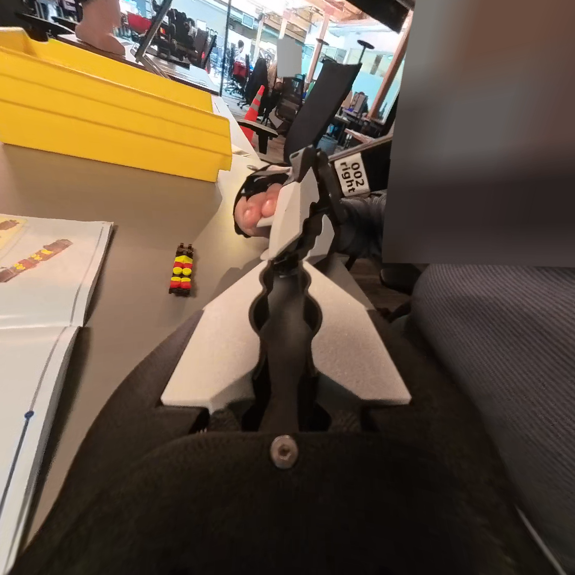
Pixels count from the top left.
Please report the distance between the lens and the open instruction booklet @ (46, 280).
(A) 0.087 metres (B) 0.177 metres (C) 0.734 metres (D) 0.361 metres

(B)

Please report the distance between the lens and point (145, 174).
(A) 0.367 metres (B) 0.217 metres

(A)

In this image, which is closer: point (396, 55) or the yellow bin @ (109, 115)?
(A) point (396, 55) (B) the yellow bin @ (109, 115)

(B)

How far is point (364, 43) from where the picture was taken?
(A) 2.393 metres (B) 4.731 metres

(B)

Depth reading at point (53, 187)?
(A) 0.272 metres (B) 1.690 metres (C) 0.919 metres (D) 0.500 metres

(A)

What's the range from the camera to point (241, 10)?
(A) 7.988 metres (B) 4.738 metres (C) 13.465 metres

(B)

Quick one: depth of point (492, 323)?
(A) 0.220 metres (B) 0.131 metres

(A)

depth of point (126, 51)
(A) 4.996 metres (B) 2.097 metres (C) 3.237 metres (D) 1.359 metres

(D)

